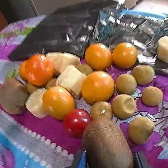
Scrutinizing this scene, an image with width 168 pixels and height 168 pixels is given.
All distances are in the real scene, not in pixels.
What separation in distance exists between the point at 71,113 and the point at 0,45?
406mm

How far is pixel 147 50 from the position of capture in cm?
22.0

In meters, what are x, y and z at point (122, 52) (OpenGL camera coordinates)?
(0.050, 0.043, -0.200)

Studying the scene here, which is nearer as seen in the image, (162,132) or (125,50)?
(162,132)

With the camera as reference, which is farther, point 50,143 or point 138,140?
point 50,143

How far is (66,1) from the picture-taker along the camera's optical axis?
897 mm

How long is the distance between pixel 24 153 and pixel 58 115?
6.9cm

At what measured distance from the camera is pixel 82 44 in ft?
0.842

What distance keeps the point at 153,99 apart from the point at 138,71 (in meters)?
0.040

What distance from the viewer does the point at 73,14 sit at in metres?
0.368

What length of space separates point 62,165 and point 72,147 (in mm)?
24

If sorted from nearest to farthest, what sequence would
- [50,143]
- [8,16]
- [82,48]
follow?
[50,143], [82,48], [8,16]

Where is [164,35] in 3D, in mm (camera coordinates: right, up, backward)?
(127, 86, -226)

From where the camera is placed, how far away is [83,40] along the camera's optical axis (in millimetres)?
263

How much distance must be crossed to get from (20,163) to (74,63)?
0.488ft

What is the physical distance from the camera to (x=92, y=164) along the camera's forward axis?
10.6 centimetres

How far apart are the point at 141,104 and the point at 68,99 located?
83 mm

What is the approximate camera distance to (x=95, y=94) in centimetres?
17.2

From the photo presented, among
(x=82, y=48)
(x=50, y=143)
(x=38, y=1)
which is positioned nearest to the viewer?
(x=50, y=143)

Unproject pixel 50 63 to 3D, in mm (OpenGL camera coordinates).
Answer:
(-46, 28, -206)

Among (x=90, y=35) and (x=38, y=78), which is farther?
(x=90, y=35)

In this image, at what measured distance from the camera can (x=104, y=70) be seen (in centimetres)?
21.3

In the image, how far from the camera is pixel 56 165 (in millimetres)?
153
